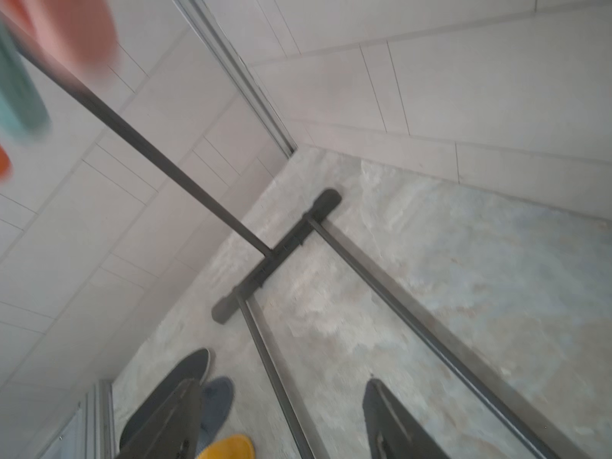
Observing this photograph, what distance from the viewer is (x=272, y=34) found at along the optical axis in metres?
0.403

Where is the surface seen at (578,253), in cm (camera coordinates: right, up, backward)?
(26.7, -2.3, -28.4)

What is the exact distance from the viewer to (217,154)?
1.936 feet

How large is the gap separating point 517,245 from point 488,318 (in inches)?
3.34

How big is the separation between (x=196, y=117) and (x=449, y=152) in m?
0.472

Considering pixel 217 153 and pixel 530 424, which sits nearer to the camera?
pixel 530 424

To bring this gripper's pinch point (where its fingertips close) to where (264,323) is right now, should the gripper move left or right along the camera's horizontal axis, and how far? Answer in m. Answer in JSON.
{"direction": "left", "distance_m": 0.064}

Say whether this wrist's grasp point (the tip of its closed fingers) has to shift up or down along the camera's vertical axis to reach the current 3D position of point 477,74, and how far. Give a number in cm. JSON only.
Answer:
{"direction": "up", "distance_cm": 18.5}

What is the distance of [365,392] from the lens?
0.092m

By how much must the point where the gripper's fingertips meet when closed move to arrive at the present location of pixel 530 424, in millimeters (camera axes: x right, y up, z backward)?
(203, -102, -144)

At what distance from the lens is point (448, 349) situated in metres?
0.278

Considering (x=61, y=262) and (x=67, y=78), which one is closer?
(x=67, y=78)

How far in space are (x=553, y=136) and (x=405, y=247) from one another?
6.90 inches

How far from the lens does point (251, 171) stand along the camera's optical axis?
654mm

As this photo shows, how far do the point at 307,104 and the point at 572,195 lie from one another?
1.252 ft

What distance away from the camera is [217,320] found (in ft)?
1.528

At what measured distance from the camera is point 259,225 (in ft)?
1.878

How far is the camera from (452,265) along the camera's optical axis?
13.13 inches

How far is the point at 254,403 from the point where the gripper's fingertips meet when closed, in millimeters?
337

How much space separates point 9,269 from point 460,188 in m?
0.783

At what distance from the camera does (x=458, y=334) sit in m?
0.294

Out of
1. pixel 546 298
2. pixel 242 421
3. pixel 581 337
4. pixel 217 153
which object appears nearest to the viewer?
pixel 581 337

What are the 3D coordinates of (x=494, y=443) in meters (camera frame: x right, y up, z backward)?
(0.168, -0.179, -0.239)

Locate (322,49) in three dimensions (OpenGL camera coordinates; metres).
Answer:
(0.020, 0.224, -0.361)

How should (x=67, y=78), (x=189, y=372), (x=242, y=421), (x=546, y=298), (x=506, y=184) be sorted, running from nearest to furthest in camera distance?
(x=67, y=78) → (x=546, y=298) → (x=506, y=184) → (x=242, y=421) → (x=189, y=372)

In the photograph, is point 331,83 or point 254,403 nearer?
point 254,403

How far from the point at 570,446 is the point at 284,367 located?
0.946 ft
